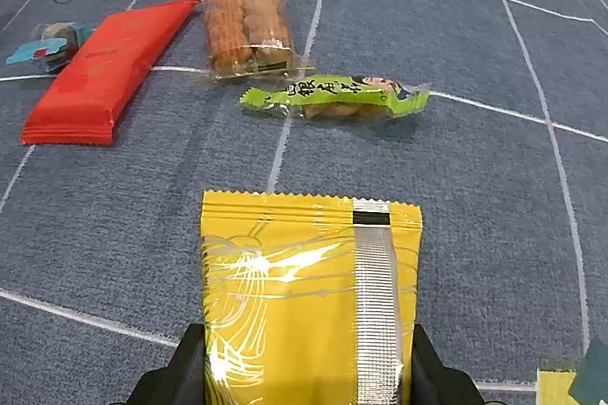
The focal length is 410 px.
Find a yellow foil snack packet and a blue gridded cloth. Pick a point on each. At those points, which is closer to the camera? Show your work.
Yellow foil snack packet: at (307, 282), depth: about 11.5 cm
Blue gridded cloth: at (583, 162), depth: about 16.0 cm
Comparison: 11.5 < 16.0
Closer to the camera: yellow foil snack packet
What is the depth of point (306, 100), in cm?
16.0
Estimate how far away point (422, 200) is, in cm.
14.8
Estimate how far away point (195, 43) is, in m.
0.194
